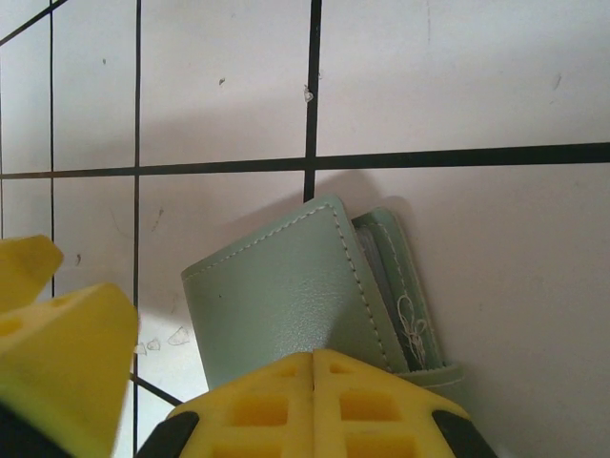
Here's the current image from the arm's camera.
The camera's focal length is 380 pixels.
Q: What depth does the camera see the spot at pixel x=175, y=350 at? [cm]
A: 16.1
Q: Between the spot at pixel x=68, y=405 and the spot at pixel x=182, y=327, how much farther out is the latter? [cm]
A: 8.4
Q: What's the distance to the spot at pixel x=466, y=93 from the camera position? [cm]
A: 8.8
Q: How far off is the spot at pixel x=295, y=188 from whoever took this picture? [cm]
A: 11.9
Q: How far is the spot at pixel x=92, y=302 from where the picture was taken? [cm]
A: 8.9
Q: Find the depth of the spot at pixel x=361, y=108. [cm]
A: 10.5
